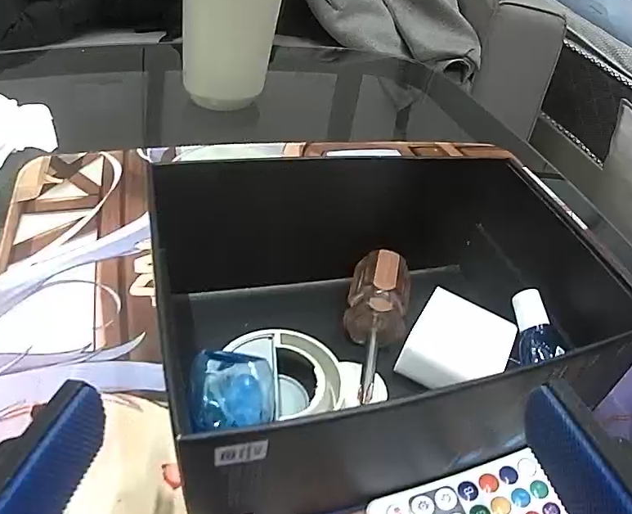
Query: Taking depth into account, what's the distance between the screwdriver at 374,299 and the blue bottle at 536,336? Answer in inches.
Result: 2.9 inches
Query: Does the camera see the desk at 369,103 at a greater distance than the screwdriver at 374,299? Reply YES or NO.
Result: YES
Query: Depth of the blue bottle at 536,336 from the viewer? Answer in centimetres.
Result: 19.9 centimetres
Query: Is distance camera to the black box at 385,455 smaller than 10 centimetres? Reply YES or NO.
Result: NO
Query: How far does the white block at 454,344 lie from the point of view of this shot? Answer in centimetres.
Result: 19.8 centimetres
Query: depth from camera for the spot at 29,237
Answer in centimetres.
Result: 24.5 centimetres
